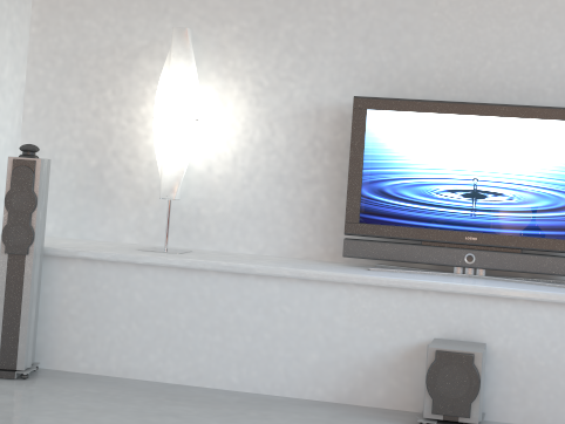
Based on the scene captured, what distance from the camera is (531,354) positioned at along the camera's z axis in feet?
16.5

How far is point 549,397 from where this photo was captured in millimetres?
5022

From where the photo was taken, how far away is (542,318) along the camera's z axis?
5.02 m

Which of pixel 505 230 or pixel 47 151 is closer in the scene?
pixel 505 230

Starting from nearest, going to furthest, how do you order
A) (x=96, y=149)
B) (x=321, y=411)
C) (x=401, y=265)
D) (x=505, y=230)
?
1. (x=321, y=411)
2. (x=505, y=230)
3. (x=401, y=265)
4. (x=96, y=149)

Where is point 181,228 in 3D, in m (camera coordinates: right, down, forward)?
(-0.59, 0.10, 6.09)

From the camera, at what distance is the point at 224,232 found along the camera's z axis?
6.03 metres

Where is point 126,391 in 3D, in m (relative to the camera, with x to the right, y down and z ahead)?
(-0.77, 0.88, 5.23)

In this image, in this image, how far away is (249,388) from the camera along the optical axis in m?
5.39

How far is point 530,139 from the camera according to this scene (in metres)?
5.36

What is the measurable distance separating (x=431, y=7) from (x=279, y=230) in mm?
1523

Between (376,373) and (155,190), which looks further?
(155,190)

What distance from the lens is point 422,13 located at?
5.72 meters

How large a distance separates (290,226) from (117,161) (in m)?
1.12

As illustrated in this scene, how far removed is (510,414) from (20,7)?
3617 mm

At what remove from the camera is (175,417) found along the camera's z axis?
4772 millimetres

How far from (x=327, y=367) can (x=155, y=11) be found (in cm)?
234

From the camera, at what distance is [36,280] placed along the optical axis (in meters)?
5.42

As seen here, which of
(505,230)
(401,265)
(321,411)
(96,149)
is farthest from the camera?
(96,149)

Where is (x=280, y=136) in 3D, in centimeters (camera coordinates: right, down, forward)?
(-1, -43, 594)

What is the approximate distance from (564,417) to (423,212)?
1248 millimetres

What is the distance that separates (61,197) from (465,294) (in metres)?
2.55

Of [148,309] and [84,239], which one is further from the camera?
[84,239]
